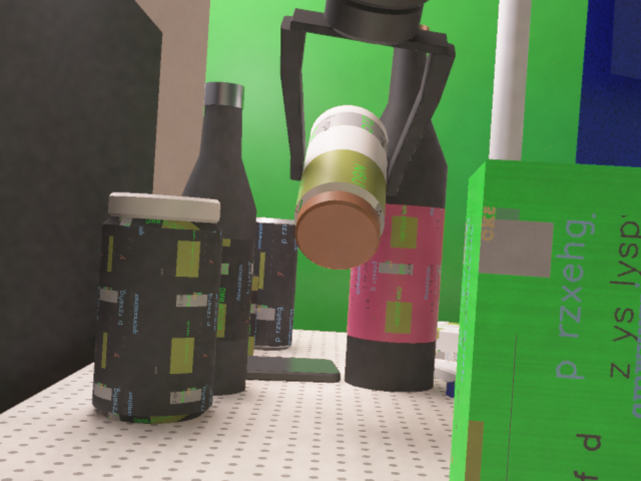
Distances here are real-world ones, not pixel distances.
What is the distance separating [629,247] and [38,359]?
0.533 metres

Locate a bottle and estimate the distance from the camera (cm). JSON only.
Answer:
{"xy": [402, 258], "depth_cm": 63.1}

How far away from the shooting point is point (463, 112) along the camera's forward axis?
122.0 centimetres

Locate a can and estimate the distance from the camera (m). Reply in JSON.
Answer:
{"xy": [274, 283], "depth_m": 0.803}

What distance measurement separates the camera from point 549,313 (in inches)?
8.49

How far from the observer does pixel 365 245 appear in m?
0.521

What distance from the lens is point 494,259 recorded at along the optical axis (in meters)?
0.217

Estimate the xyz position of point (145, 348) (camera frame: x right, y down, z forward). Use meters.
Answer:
(-0.106, 0.065, 0.487)

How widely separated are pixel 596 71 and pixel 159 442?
1.637 feet

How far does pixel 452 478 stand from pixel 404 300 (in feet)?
1.202

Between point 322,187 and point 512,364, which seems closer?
point 512,364

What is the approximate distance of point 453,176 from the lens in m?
1.222

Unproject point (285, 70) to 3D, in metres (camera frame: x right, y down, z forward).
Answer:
(-0.022, -0.110, 0.516)

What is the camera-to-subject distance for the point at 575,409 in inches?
8.47

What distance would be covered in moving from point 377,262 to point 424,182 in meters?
0.074

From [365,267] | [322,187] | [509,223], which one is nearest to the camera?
[509,223]

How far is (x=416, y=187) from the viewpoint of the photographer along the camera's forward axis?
63.1cm

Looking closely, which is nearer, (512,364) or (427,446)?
(512,364)

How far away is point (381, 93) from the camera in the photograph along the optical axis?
4.008 feet

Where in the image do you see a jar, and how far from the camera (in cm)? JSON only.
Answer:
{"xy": [157, 309], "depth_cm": 48.7}
